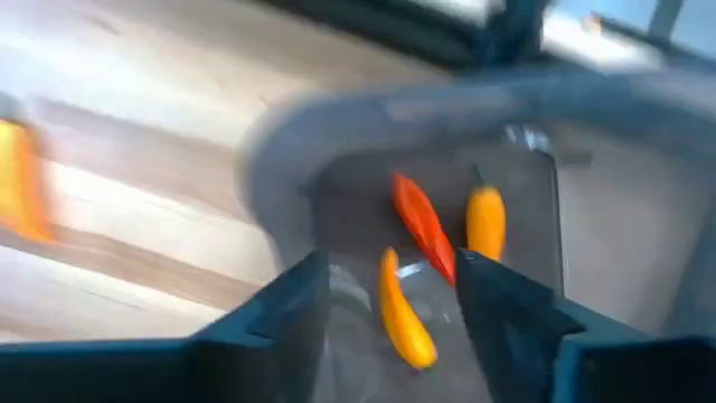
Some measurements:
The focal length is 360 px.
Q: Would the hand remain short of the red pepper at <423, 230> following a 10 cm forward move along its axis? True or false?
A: False.
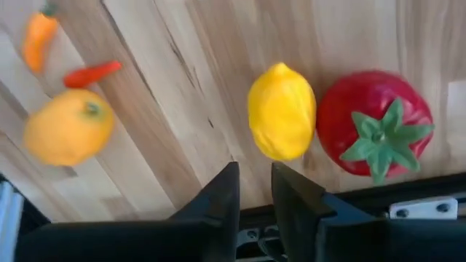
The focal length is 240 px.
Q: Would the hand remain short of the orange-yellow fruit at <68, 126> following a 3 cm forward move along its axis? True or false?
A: True.
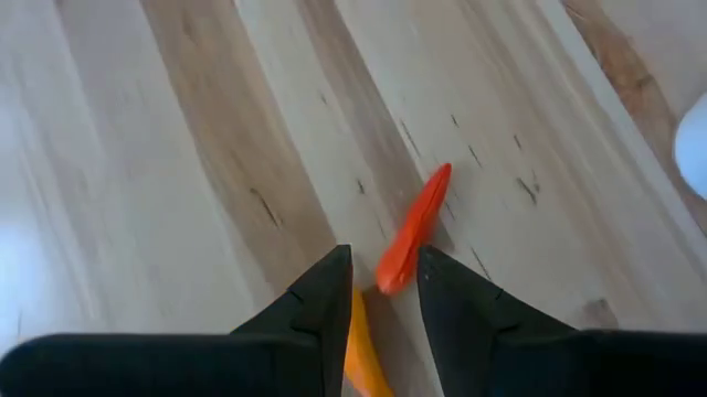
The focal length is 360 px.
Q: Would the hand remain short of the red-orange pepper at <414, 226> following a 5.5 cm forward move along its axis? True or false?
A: False.
